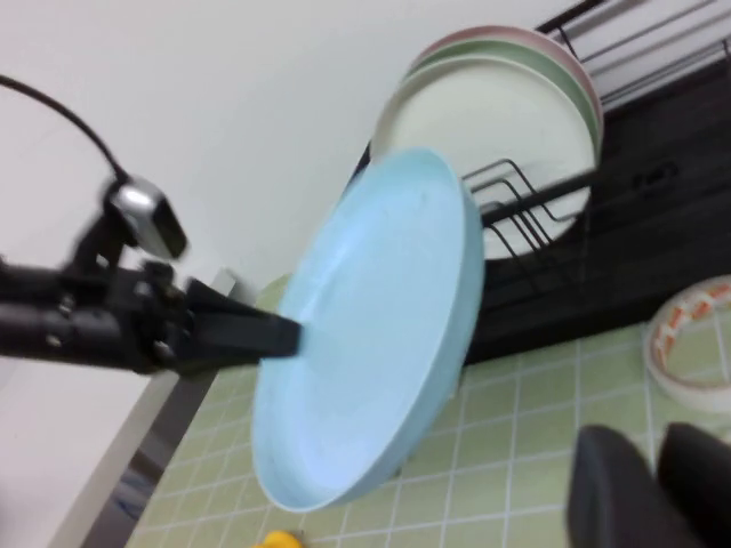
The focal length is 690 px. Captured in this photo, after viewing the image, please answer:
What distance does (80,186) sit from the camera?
100.6 centimetres

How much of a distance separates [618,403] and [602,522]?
1.322ft

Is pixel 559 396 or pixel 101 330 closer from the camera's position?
pixel 101 330

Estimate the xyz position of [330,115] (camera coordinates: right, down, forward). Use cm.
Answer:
(-3.9, -20.7, 82.7)

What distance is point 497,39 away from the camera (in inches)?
21.88

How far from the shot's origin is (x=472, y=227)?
0.33m

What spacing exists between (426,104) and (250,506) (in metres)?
0.39

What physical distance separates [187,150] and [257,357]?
0.60 metres

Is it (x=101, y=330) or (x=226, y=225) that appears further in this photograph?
(x=226, y=225)

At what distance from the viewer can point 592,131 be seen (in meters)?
0.55

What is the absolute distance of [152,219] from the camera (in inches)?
17.00

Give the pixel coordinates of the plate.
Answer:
(366, 331)

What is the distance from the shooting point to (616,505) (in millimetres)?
88

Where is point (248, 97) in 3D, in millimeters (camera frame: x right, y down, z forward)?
(-139, -233, 845)

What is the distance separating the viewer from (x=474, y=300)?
1.028 feet

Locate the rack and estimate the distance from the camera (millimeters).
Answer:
(640, 194), 573 millimeters

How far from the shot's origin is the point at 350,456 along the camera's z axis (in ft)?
1.14

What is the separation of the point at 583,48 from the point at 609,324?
13.10 inches

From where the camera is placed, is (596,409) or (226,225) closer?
(596,409)
